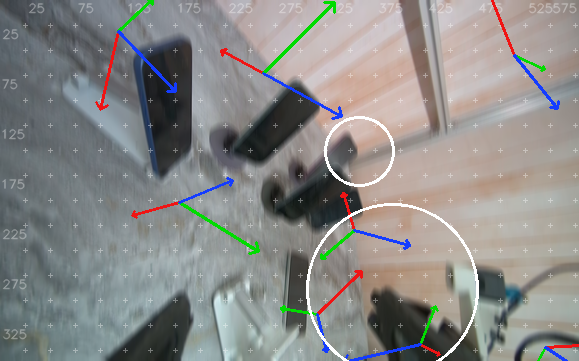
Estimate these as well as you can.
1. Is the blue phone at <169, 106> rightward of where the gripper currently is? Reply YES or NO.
NO
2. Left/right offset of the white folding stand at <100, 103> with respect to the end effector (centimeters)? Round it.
left 21
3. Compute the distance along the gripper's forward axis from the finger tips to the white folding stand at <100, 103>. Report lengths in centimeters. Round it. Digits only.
20
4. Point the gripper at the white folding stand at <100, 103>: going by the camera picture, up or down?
up
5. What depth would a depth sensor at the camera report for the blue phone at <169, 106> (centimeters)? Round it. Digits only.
22
